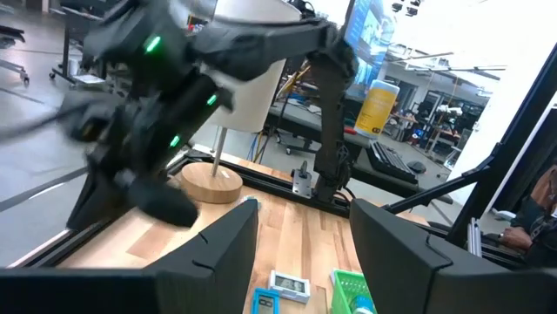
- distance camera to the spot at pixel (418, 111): 4.51 m.
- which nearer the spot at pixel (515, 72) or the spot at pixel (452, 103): The spot at pixel (515, 72).
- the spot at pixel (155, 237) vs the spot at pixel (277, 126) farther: The spot at pixel (277, 126).
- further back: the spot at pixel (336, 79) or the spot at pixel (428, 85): The spot at pixel (428, 85).
